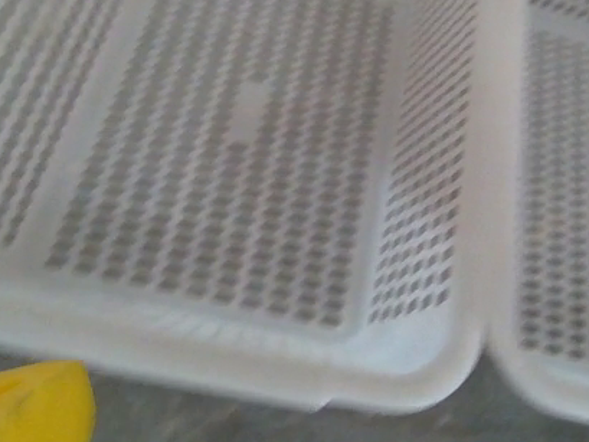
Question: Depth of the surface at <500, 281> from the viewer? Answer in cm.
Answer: 25 cm

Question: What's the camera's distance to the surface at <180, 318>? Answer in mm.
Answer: 326 mm

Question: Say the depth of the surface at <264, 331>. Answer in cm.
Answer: 33 cm

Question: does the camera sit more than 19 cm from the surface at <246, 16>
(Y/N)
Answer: Y

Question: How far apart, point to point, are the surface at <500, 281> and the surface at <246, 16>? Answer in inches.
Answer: 10 in

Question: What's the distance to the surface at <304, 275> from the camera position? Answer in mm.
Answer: 342 mm

